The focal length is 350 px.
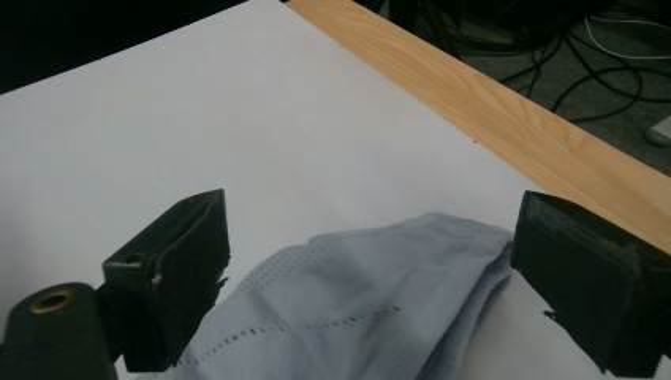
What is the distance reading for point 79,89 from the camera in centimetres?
40.4

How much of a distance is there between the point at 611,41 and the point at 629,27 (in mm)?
147

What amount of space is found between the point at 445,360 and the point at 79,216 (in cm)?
29.5

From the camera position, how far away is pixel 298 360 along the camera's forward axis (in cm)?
17.5

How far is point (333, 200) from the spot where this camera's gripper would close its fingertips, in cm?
15.1

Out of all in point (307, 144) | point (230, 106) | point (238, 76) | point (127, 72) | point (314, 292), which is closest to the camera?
point (314, 292)

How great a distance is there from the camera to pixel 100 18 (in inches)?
21.99

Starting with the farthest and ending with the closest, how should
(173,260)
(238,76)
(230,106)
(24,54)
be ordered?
(24,54)
(238,76)
(230,106)
(173,260)

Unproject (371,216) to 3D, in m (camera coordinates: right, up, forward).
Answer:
(0.026, -0.019, 0.249)

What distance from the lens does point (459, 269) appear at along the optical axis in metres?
0.187

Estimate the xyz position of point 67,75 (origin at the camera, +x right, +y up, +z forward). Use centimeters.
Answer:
(-33.6, 14.3, 42.8)

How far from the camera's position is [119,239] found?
0.262m

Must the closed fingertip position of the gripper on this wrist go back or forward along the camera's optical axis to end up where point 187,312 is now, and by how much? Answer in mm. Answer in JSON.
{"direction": "back", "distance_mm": 41}

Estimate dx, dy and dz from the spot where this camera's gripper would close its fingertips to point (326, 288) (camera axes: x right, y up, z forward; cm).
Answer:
(-1.3, -5.0, 8.3)

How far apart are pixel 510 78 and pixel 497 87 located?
1142 millimetres

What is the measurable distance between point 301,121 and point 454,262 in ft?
0.642

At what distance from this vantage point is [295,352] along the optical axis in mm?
177

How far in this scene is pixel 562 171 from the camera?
10.95 inches

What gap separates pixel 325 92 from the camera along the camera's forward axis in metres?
0.348

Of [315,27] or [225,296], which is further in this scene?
[315,27]

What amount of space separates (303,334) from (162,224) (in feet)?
0.428

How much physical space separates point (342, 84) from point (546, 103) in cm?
115.6

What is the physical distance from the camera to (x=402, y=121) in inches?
12.15

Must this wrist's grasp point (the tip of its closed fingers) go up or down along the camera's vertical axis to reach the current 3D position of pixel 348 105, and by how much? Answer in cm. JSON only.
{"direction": "up", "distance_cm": 8.7}

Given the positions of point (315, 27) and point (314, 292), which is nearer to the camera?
point (314, 292)

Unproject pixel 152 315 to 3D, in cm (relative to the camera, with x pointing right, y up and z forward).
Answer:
(-3.3, -2.3, 6.2)

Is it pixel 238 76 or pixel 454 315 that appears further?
pixel 238 76
